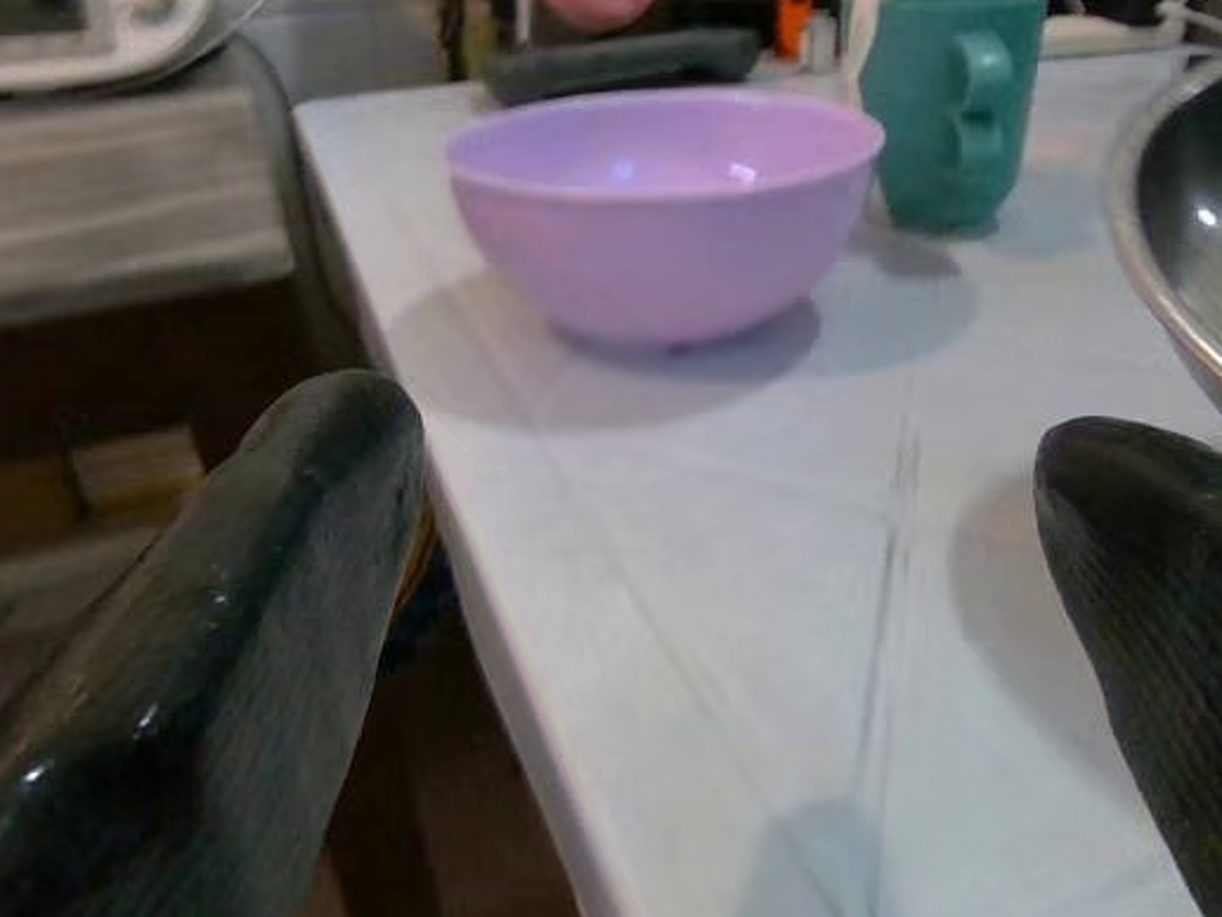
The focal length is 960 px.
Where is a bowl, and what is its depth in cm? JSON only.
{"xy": [660, 211], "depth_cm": 24.7}
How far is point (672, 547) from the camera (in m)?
0.224
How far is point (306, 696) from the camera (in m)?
0.070
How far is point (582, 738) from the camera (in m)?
0.175
